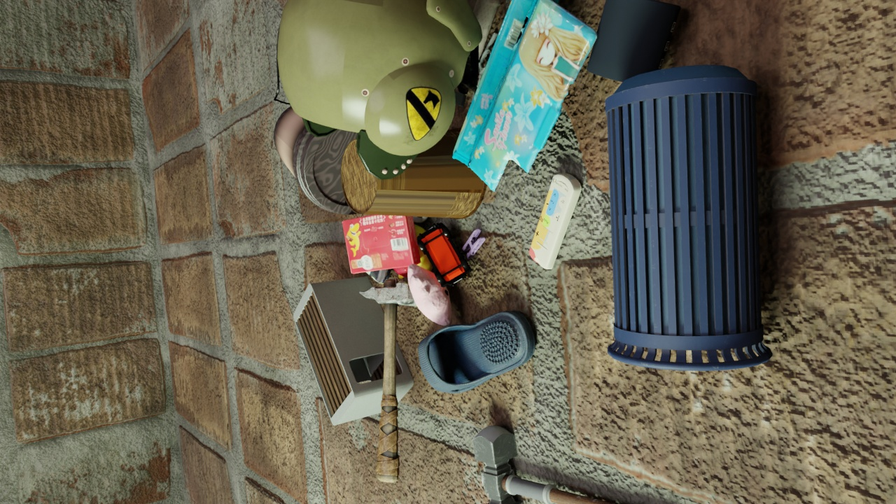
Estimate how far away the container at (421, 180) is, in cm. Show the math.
Edges: (341, 185), (486, 185)
Physical span ≈ 20.1 cm
Span in the image = 486 − 341 = 145 px
Focal length ≈ 640 px
Depth = focal length × physical span ÷ span in the image = 640 × 20.1 ÷ 145 = 88.7 cm
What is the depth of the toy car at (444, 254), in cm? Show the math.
Edges: (426, 229), (460, 280)
Physical span ≈ 9.0 cm
Span in the image = √((460 − 426)² + (280 − 229)²) = 61 px
Depth = focal length × physical span ÷ span in the image = 640 × 9.0 ÷ 61 = 94.4 cm
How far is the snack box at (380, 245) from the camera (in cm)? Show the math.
Edges: (345, 244), (418, 245)
Physical span ≈ 11.4 cm
Span in the image = √((418 − 345)² + (245 − 244)²) = 73 px
Depth = focal length × physical span ÷ span in the image = 640 × 11.4 ÷ 73 = 99.9 cm
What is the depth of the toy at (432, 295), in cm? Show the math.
Edges: (408, 267), (449, 323)
Physical span ≈ 10.4 cm
Span in the image = √((449 − 408)² + (323 − 267)²) = 69 px
Depth = focal length × physical span ÷ span in the image = 640 × 10.4 ÷ 69 = 96.5 cm
